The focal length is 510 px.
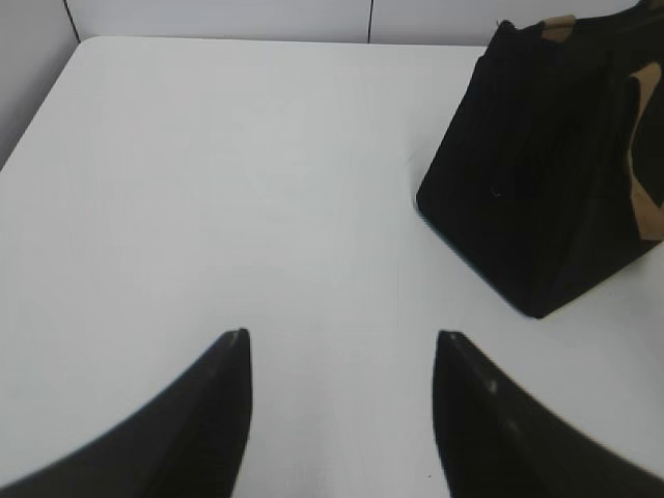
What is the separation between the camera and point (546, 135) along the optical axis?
33.2 cm

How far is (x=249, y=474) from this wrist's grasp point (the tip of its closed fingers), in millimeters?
231

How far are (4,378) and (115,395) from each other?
7.7cm

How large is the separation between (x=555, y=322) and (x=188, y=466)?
0.382m

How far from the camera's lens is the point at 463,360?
0.100 m

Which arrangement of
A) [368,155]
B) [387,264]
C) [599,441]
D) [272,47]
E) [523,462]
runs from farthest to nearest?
[272,47]
[368,155]
[387,264]
[599,441]
[523,462]

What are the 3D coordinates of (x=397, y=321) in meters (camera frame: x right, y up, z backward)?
(0.049, -0.067, -0.395)

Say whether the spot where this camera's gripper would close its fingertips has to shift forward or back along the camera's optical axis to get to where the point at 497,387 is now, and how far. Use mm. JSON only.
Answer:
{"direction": "back", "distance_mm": 29}

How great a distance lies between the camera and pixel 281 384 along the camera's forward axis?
354 millimetres

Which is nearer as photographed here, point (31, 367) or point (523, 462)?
point (523, 462)

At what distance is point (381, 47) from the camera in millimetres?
703

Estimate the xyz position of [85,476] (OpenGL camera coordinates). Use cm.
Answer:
(-3.2, -3.1, -6.5)

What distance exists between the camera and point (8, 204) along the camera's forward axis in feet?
1.498

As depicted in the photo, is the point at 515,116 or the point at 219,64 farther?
the point at 219,64

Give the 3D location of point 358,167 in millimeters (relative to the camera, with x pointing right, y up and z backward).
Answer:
(24, 69, -522)

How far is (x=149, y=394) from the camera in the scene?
344 mm

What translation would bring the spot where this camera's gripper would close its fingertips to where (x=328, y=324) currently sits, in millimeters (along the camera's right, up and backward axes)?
(-7, -36, -270)

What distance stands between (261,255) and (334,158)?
0.151m

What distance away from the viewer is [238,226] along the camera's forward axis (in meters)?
0.455

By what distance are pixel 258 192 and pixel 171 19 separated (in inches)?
13.39

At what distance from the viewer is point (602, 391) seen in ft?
1.197

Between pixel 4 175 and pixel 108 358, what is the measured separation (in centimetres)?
24.1

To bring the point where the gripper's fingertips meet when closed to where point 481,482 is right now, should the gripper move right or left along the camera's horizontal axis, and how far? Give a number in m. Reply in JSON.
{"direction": "right", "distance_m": 0.023}

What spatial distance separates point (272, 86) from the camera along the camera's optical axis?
0.618 m

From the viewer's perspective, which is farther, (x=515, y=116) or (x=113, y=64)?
(x=113, y=64)

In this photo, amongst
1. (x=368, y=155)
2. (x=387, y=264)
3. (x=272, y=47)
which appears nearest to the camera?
(x=387, y=264)

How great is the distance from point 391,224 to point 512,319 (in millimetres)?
133
